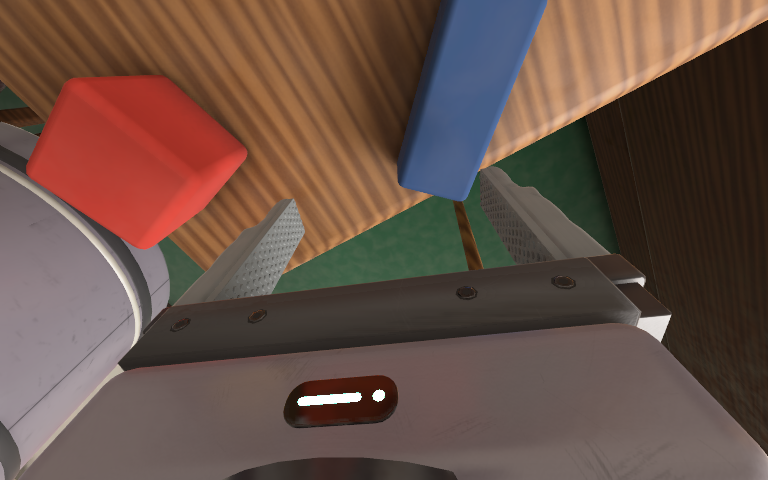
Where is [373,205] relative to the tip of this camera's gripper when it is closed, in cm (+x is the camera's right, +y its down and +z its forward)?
(-1.2, -1.0, 10.5)

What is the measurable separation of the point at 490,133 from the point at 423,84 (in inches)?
2.15

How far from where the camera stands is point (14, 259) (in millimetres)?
251

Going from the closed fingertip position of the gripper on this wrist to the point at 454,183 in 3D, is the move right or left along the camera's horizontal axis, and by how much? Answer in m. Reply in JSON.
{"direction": "right", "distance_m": 0.049}

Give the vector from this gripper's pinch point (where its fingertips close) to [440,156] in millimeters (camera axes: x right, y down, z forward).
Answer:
(37, -35, 25)

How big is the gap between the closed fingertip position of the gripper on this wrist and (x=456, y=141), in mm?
67

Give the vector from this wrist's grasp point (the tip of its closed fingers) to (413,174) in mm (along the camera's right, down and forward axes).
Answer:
(19, -24, 32)

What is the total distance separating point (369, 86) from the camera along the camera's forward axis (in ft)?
0.782

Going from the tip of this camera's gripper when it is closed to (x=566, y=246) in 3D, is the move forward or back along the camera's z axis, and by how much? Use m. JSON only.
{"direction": "back", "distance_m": 0.091}

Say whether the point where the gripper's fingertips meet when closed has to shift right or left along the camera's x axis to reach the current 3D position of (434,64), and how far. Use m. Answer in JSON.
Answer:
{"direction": "right", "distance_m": 0.029}

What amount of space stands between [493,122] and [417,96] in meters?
0.057

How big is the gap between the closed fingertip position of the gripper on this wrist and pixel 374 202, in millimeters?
104

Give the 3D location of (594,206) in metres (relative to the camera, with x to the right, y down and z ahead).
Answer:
(0.773, -0.123, 1.111)

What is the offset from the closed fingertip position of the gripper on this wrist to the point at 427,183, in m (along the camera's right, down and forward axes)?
(0.030, -0.018, 0.035)

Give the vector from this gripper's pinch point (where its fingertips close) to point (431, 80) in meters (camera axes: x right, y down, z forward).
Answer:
(0.028, -0.076, 0.003)

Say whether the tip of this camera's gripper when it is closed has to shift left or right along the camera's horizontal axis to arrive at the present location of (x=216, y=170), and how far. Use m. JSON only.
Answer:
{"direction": "left", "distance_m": 0.121}

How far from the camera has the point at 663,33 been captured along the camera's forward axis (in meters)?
0.216

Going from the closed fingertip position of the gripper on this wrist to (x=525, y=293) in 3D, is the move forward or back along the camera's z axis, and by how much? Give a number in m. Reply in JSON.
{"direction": "back", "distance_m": 0.119}

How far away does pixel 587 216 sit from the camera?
1.131 meters

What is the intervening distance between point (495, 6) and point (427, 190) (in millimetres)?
112
